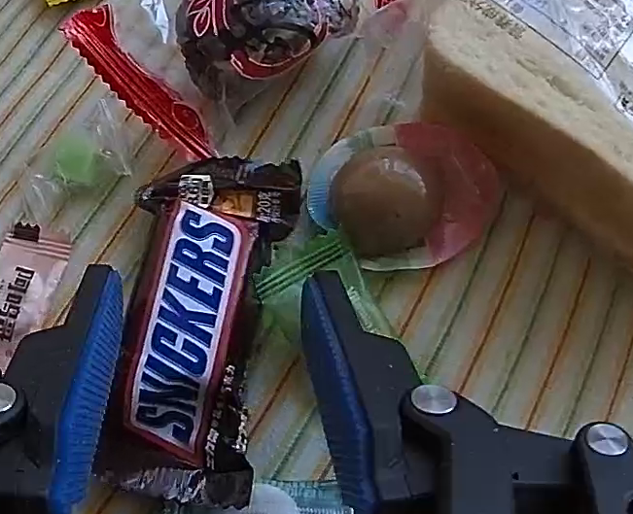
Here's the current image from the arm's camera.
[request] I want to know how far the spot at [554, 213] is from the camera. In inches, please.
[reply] ~5.7 inches
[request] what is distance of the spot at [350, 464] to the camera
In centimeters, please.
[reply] ~7.9 centimeters
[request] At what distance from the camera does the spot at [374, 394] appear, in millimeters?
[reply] ~87 millimeters
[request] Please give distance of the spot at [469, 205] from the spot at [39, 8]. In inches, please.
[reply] ~6.2 inches
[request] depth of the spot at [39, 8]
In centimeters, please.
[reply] ~18.0 centimeters
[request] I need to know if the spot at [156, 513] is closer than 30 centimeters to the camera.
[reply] yep
